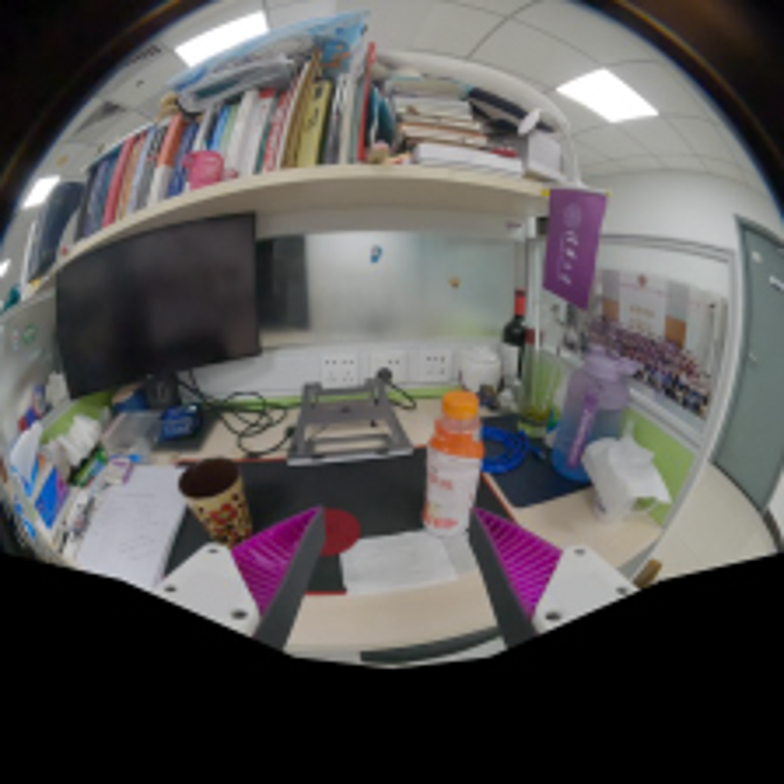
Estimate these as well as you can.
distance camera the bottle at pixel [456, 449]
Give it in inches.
12 in

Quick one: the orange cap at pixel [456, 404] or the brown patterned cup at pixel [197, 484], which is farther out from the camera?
the brown patterned cup

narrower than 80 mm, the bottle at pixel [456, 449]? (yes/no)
yes

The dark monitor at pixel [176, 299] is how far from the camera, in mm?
491 mm

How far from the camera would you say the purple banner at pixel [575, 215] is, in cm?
36 cm

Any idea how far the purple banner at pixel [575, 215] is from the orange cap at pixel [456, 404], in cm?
38 cm

